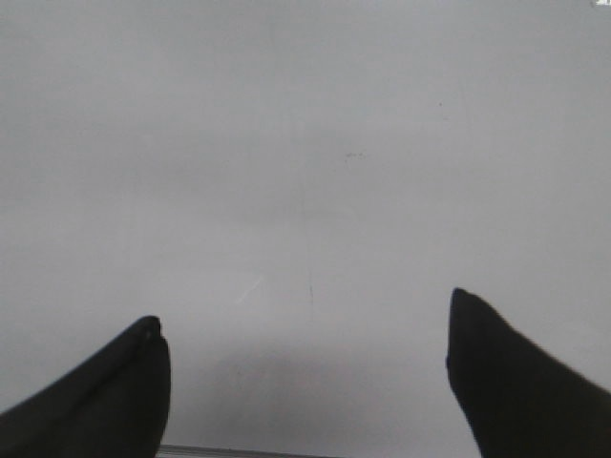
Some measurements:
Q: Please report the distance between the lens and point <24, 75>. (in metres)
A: 0.262
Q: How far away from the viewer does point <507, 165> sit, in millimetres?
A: 270
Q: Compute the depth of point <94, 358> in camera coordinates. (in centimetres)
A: 9.2
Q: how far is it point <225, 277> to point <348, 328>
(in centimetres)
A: 9.0
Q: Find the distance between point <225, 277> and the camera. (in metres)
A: 0.308
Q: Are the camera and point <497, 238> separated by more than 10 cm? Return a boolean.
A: True
